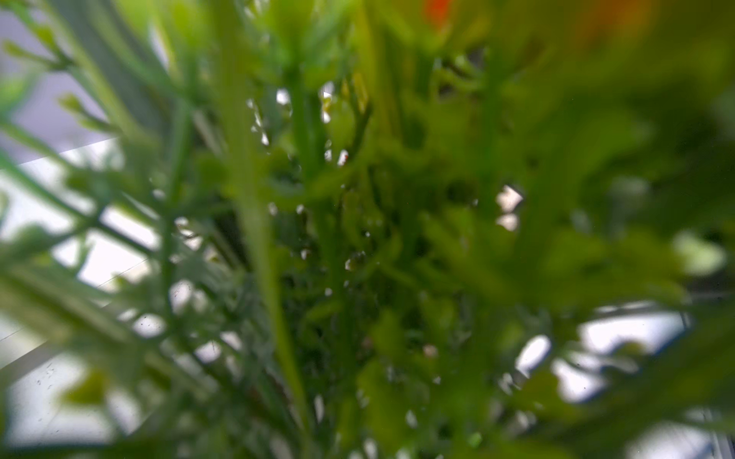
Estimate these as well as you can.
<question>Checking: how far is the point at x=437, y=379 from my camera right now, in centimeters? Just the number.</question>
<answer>6.3</answer>
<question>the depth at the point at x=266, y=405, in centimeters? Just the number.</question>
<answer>9.7</answer>
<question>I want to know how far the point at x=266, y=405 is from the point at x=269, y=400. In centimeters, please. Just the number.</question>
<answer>0.4</answer>
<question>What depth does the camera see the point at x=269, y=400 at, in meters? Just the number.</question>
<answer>0.095</answer>
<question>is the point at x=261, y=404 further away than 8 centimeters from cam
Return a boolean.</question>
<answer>True</answer>
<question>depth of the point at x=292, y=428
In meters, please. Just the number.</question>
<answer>0.068</answer>
